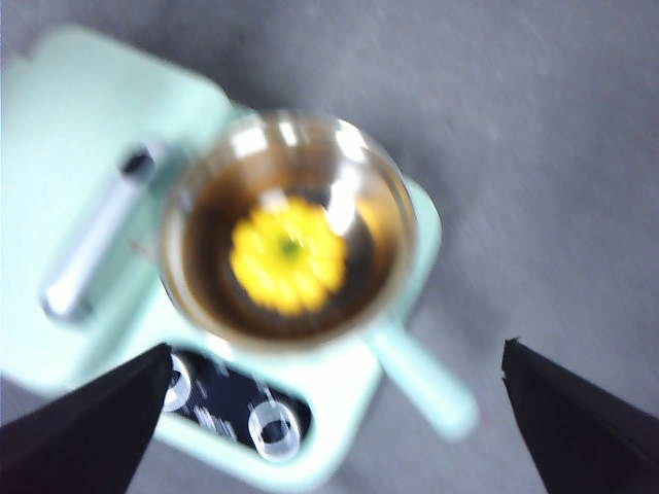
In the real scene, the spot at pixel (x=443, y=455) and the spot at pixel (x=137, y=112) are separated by 14.3 inches, point to point.
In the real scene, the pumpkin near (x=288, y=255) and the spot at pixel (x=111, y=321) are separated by 5.3 inches, point to point.
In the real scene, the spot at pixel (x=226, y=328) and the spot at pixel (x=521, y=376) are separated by 7.6 inches, point to point.
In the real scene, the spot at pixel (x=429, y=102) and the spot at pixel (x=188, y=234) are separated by 10.8 inches, point to point.
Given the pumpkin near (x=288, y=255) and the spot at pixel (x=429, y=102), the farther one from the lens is the spot at pixel (x=429, y=102).
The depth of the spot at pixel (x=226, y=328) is 10.6 inches.
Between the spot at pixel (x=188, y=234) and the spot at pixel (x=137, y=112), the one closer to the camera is the spot at pixel (x=188, y=234).
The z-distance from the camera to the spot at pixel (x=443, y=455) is 15.4 inches.
